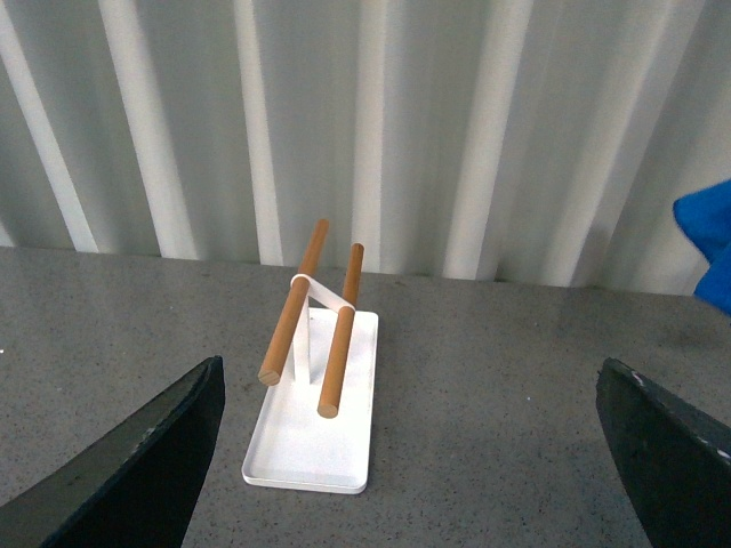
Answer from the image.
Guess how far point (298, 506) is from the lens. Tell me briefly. 370 millimeters from the camera.
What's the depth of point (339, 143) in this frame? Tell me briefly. Somewhere near 623 millimeters.
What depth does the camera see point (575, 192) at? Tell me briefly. 625 millimeters from the camera.
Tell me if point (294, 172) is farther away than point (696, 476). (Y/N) Y
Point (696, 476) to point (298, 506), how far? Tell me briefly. Around 351 millimeters, point to point.
